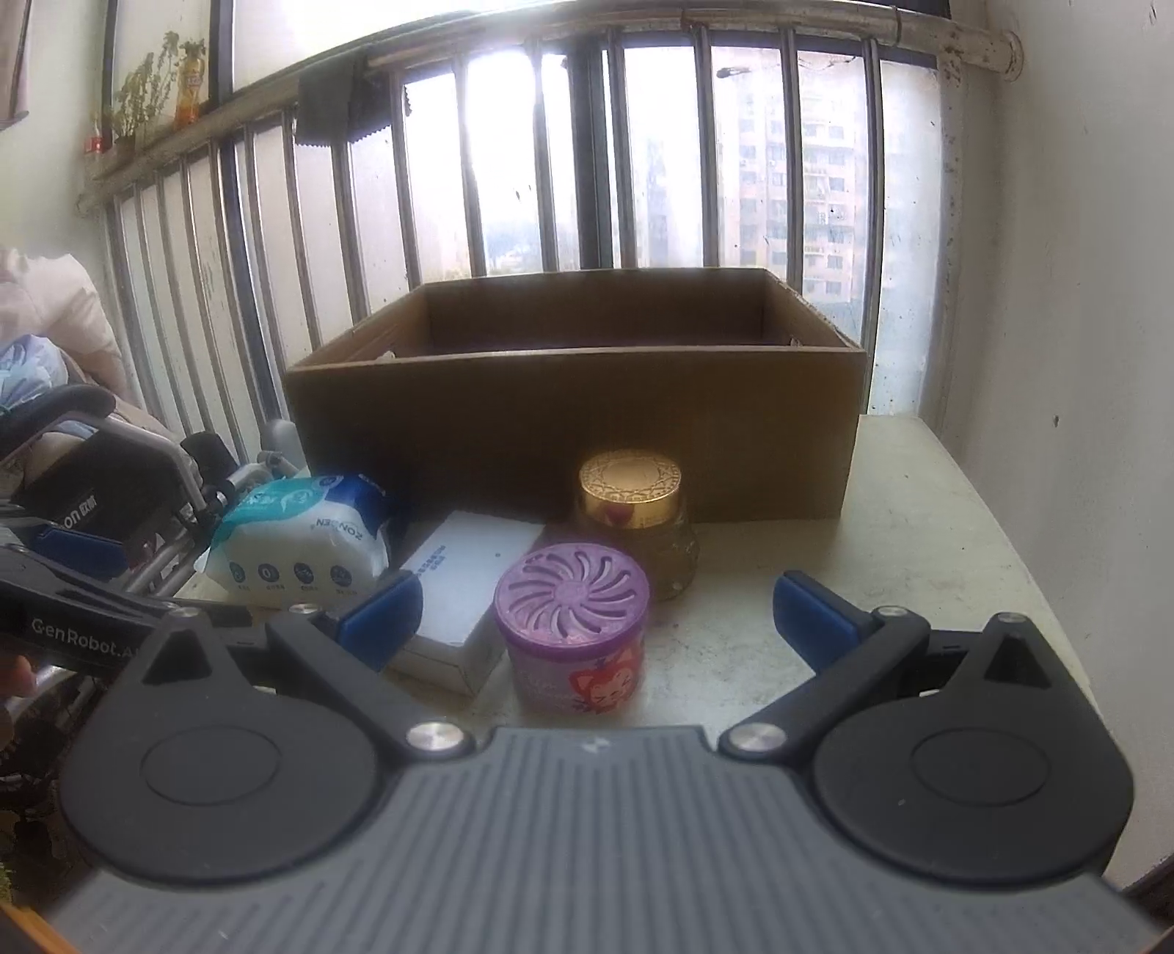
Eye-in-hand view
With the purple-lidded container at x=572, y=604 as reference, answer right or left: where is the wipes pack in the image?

Left.

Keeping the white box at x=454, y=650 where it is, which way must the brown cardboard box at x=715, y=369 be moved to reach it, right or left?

Left.

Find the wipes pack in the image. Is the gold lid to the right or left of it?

Right.

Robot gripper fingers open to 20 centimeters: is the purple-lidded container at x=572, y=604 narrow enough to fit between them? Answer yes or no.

Yes.

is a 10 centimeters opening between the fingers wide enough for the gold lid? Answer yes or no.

Yes.

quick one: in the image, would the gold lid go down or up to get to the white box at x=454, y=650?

Down.

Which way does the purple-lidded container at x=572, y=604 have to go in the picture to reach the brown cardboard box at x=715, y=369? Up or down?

Up.

